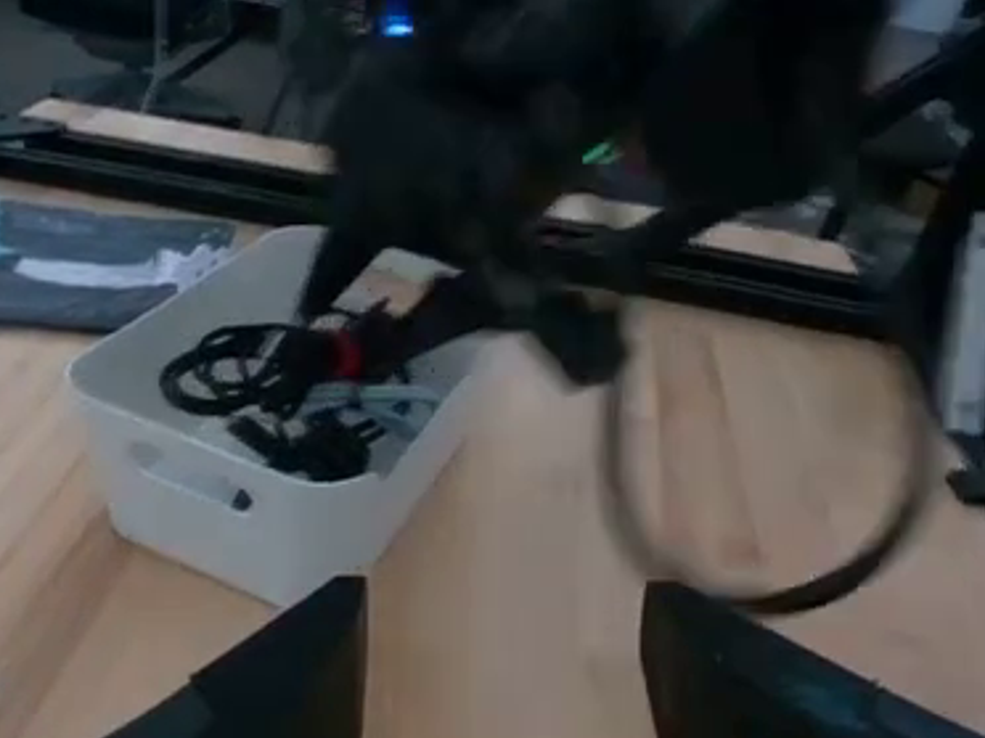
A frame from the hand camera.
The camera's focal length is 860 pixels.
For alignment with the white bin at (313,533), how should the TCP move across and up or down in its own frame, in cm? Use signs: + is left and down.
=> 6.0, 7.6
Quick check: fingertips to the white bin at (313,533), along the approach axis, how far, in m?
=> 0.206
